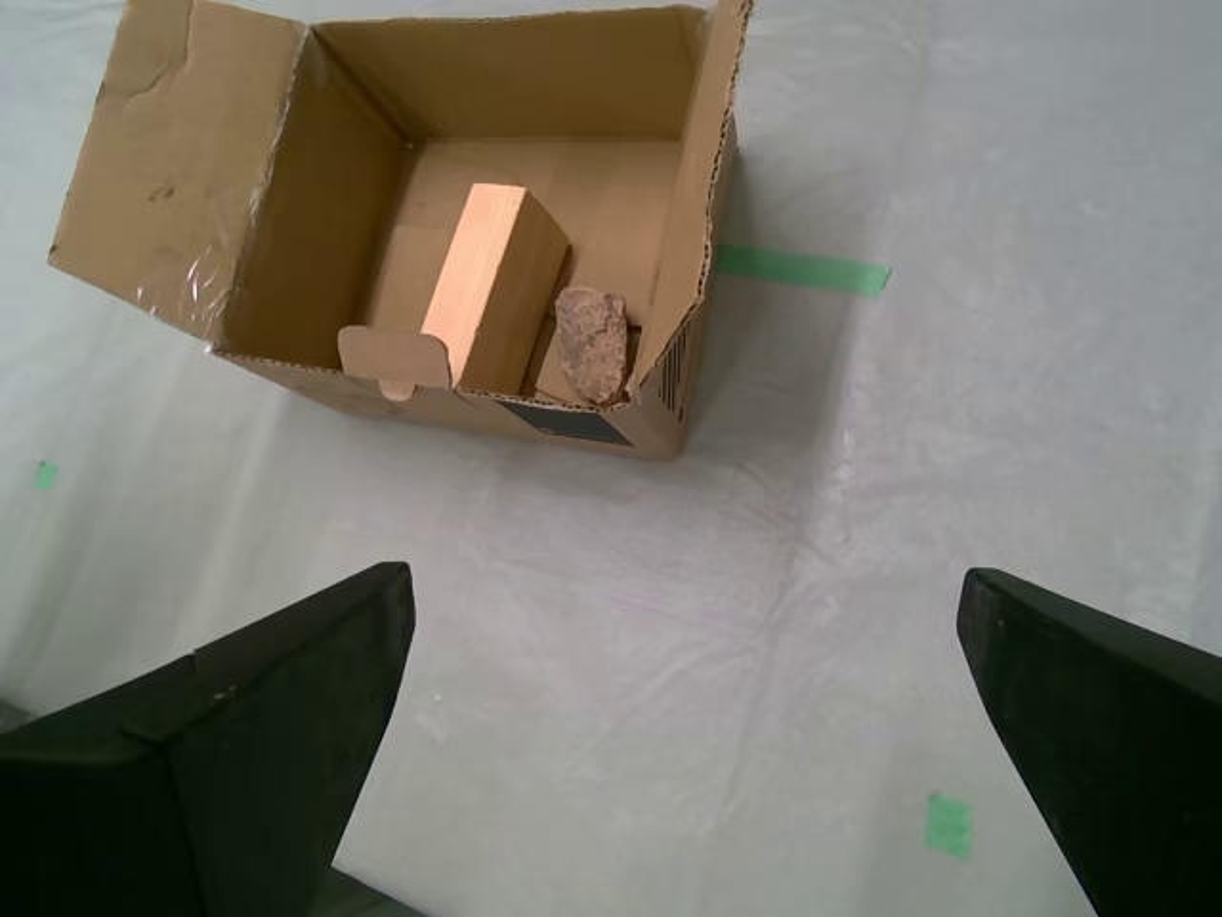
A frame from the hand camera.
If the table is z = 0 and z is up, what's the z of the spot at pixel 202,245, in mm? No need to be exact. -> Roughly 119 mm.
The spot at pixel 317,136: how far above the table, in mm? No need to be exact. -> Roughly 81 mm.
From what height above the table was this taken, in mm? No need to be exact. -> Roughly 390 mm.
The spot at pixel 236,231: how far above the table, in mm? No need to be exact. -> Roughly 110 mm.
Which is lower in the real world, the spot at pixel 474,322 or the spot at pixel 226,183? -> The spot at pixel 474,322.
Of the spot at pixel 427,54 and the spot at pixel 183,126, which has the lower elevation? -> The spot at pixel 427,54.
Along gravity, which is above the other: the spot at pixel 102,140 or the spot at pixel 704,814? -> The spot at pixel 102,140.
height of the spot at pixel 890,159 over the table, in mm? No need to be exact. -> Roughly 0 mm.
